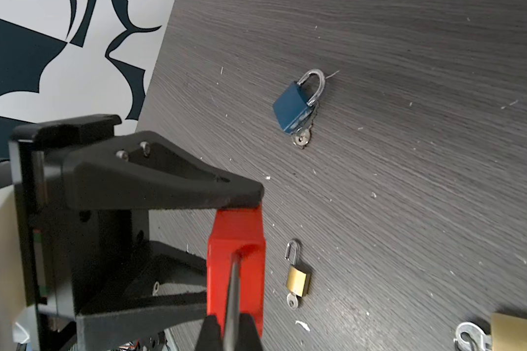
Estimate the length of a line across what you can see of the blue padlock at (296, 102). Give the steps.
Real span ≈ 6.0 cm
Endpoints: (287, 133), (305, 73)
Span in the image = √((305 − 287)² + (133 − 73)²) = 63 px
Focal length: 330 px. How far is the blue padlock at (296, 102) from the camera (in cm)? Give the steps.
Depth = focal length × real span / span in the image = 330 × 6.0 / 63 = 31.4 cm
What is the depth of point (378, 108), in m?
0.27
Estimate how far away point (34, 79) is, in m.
0.63
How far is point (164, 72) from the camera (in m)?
0.62
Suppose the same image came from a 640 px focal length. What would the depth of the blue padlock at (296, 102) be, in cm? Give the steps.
Depth = focal length × real span / span in the image = 640 × 6.0 / 63 = 61.0 cm
